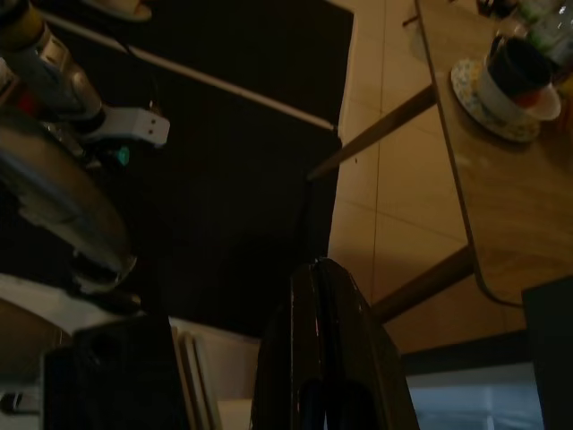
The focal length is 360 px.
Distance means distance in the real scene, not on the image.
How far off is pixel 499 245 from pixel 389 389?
532 mm

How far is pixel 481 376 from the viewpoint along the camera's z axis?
331mm

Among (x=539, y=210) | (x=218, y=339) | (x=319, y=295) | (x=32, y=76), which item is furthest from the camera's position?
(x=218, y=339)

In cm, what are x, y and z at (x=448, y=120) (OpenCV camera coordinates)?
(27.8, -15.4, 62.2)

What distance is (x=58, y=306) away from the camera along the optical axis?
3.002 ft

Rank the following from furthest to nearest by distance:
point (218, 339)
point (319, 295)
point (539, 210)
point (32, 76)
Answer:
point (218, 339) > point (539, 210) > point (32, 76) > point (319, 295)

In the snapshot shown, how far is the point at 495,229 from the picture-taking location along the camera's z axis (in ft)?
1.744

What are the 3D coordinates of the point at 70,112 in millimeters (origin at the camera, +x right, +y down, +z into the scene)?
(-293, -132, 489)

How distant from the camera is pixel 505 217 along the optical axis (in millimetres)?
554

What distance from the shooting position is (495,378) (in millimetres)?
321

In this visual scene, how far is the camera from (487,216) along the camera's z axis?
1.771 ft

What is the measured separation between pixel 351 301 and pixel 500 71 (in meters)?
0.677

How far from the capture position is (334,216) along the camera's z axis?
138.8 centimetres

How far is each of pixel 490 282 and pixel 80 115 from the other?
59.9 cm

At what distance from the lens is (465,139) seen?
613 mm

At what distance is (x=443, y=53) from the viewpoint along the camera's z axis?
2.437ft

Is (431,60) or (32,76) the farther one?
(431,60)

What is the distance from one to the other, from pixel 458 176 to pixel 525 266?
160 millimetres

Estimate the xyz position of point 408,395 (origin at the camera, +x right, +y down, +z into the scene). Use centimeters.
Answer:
(2.4, 3.6, 7.1)

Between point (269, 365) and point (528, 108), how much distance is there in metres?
0.710

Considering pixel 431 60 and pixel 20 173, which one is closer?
pixel 20 173

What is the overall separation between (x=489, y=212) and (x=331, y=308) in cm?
55.2

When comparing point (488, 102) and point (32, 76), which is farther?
point (488, 102)
